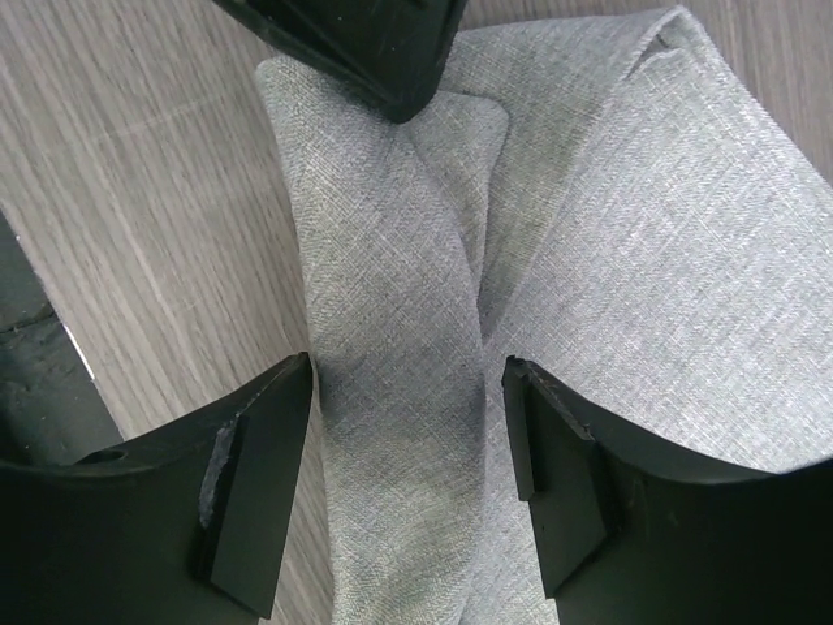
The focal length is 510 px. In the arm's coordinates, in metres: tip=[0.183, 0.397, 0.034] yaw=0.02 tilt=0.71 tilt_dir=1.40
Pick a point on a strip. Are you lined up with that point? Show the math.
Strip: at (406, 378)
Going straight down, the gripper lands at: (408, 373)
Gap right in the picture ≈ -0.002 m
Gap up in the picture ≈ 0.001 m
Picture right, in the arm's axes = (cos(yaw), sin(yaw)) = (cos(0.02), sin(0.02)) = (1.000, 0.020)
Picture up, in the arm's axes = (-sin(yaw), cos(yaw)) = (-0.020, 1.000)
Move = gap right · picture right + gap up · picture up = -0.002 · (1.000, 0.020) + 0.001 · (-0.020, 1.000) = (-0.002, 0.001) m
Target = tip + move = (0.183, 0.397) + (-0.002, 0.001) = (0.181, 0.398) m
Distance to move = √((-0.002)² + 0.001²) = 0.002 m
Lined up (within 0.02 m)? 0.002 < 0.02, so yes
